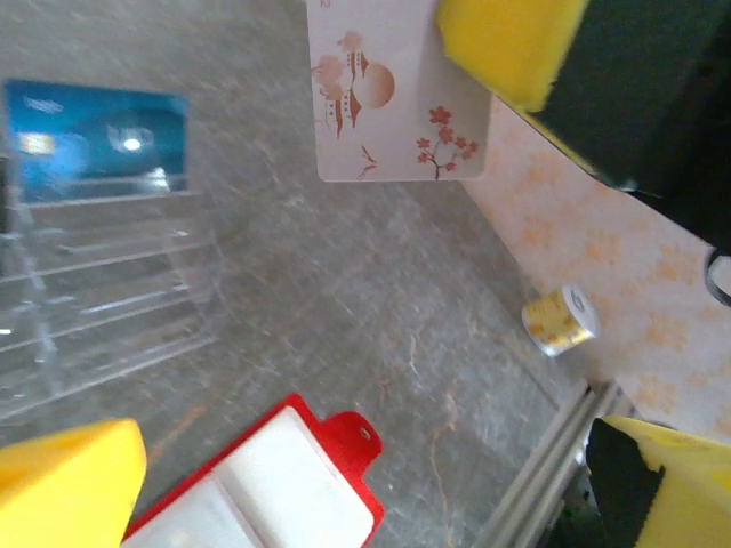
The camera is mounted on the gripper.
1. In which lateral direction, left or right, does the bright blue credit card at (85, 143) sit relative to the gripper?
left
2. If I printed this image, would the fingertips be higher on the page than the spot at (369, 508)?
yes
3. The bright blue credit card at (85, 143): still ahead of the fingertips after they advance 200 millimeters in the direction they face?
no
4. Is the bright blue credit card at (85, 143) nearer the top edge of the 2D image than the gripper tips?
yes
